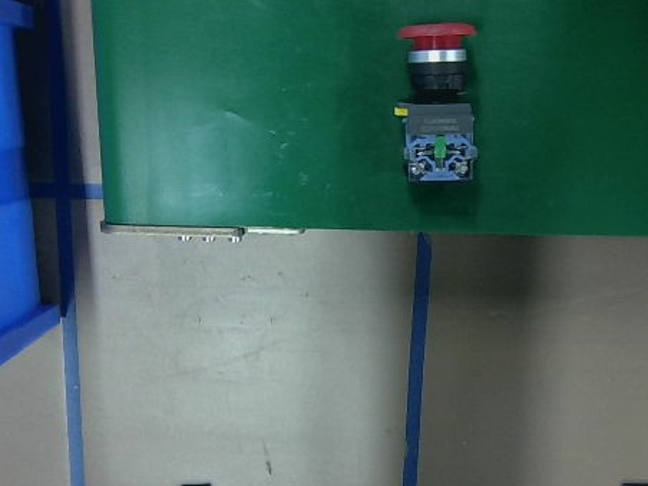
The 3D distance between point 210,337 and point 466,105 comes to 9.4 in.
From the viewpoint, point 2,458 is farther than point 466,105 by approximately 5.9 in.
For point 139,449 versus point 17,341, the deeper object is point 139,449.
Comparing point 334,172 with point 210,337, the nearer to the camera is point 334,172.
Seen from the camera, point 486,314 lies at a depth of 17.7 in.
